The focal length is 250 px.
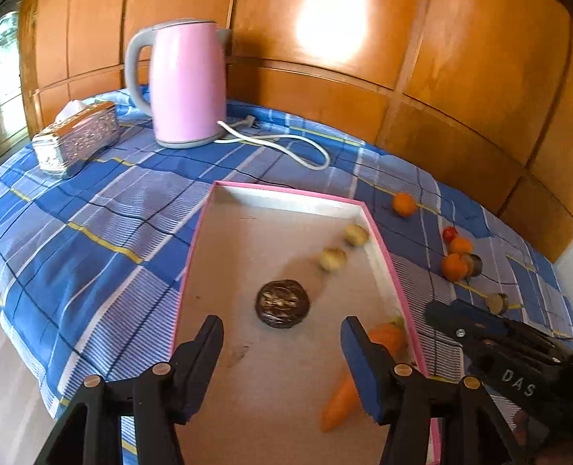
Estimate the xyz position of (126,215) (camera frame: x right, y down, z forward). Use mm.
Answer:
(-194, -24, 256)

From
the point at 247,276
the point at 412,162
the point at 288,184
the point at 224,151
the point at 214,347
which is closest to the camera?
the point at 214,347

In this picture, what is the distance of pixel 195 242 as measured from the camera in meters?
0.204

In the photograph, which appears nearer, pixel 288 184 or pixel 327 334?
pixel 327 334

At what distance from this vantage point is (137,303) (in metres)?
0.180

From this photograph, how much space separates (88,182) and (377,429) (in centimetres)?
48.9

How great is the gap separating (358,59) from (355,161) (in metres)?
0.226

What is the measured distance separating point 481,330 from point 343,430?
11.8 centimetres

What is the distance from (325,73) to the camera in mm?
445

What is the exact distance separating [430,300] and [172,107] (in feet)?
1.554

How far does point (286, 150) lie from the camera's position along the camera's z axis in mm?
367

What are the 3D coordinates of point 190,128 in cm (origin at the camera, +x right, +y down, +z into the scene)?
(-16.5, -18.5, 38.3)

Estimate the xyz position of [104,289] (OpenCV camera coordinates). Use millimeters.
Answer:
(-165, 48, 177)

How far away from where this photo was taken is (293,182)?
0.365 metres

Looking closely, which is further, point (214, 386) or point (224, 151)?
point (224, 151)

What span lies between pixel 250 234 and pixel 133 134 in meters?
0.419

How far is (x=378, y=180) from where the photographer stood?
0.421 metres

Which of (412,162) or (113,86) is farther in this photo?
(113,86)

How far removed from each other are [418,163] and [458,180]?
0.115 m

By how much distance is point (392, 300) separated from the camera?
214 mm

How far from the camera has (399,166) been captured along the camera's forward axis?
0.475m

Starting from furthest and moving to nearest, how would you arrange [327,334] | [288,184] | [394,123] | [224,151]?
[394,123] → [224,151] → [288,184] → [327,334]

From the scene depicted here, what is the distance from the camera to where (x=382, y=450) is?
12.1cm
